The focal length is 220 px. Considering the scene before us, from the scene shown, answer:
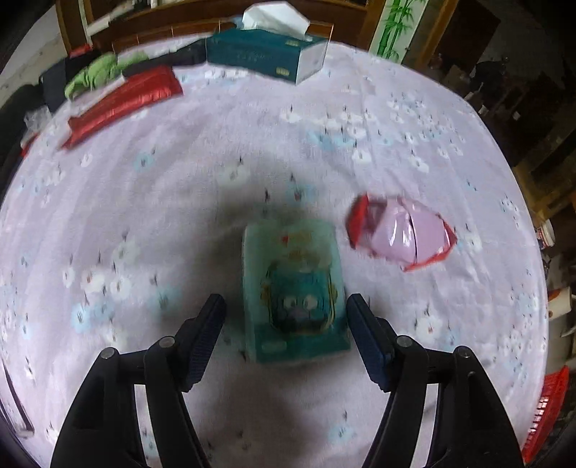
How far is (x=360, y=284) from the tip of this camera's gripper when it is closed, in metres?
0.049

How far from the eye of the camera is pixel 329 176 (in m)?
0.166

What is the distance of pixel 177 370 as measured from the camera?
0.208 feet

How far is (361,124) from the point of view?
202 millimetres

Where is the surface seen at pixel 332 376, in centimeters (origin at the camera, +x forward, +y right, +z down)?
(11.3, 2.7, 8.2)

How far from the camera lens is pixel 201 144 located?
0.551 ft

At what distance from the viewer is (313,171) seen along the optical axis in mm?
167

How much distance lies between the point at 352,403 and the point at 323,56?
1.239ft

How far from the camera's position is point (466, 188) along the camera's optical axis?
19.1cm

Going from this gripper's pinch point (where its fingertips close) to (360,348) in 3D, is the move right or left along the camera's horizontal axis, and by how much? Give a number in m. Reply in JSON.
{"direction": "right", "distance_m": 0.034}

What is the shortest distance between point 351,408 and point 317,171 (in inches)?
6.78

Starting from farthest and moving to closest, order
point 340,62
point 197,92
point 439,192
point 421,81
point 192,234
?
1. point 421,81
2. point 340,62
3. point 197,92
4. point 439,192
5. point 192,234

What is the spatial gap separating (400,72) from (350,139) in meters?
0.310

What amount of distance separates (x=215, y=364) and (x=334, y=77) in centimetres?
34.3

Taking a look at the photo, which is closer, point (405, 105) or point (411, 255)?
point (411, 255)

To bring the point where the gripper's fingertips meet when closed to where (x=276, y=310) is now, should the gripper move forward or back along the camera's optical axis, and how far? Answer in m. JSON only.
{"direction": "back", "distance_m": 0.026}

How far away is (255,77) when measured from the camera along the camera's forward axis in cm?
22.0

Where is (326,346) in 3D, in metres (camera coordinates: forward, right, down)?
(0.103, 0.020, 0.055)

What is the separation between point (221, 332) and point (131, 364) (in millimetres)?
62

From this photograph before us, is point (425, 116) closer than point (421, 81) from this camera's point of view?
Yes

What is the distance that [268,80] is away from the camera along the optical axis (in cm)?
21.8

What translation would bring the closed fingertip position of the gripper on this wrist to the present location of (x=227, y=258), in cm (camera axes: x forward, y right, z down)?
(0.4, -3.7, -2.3)

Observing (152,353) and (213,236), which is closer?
(152,353)

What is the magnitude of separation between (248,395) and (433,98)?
494 mm

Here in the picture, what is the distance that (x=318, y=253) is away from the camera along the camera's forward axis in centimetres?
11.9

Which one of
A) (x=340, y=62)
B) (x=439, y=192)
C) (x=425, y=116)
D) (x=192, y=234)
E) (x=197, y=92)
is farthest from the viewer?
(x=340, y=62)

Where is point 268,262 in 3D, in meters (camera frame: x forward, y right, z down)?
(0.115, -0.010, 0.012)
